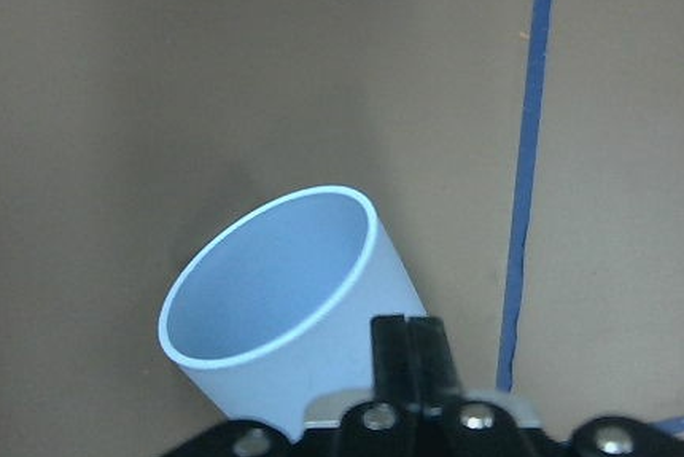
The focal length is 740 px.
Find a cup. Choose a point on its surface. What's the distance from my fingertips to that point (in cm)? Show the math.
Where the fingertips would meet: pixel (408, 361), depth ≈ 15.9 cm
Cup: pixel (266, 317), depth ≈ 23.7 cm
Forward = object depth - fingertip depth = 23.7 - 15.9 = 7.8 cm
Right of the fingertips ≈ -4.0 cm
Down from the fingertips ≈ 0.5 cm
Distance = √(forward² + right² + down²) = √(7.8² + (-4.0)² + 0.5²) = 8.8 cm
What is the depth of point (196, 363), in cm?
18.4
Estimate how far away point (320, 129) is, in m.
0.274
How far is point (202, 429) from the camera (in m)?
0.273
